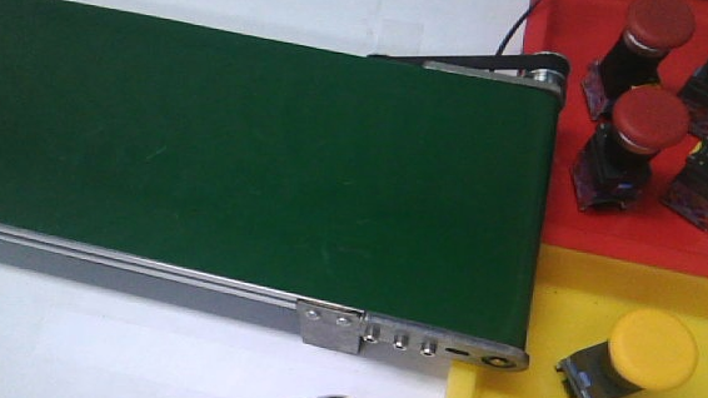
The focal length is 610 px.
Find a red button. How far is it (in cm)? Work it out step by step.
Position in the image: (659, 23)
Endpoints: (627, 22), (693, 22)
Apparent span = 693 - 627 = 66 px
Real span ≈ 3.6 cm
Depth = focal length × real span / apparent span = 610 × 3.6 / 66 = 33.3 cm
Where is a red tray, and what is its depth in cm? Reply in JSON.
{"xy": [579, 26], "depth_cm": 44.3}
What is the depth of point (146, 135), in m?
0.34
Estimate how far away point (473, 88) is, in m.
0.34
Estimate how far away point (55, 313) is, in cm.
37.6
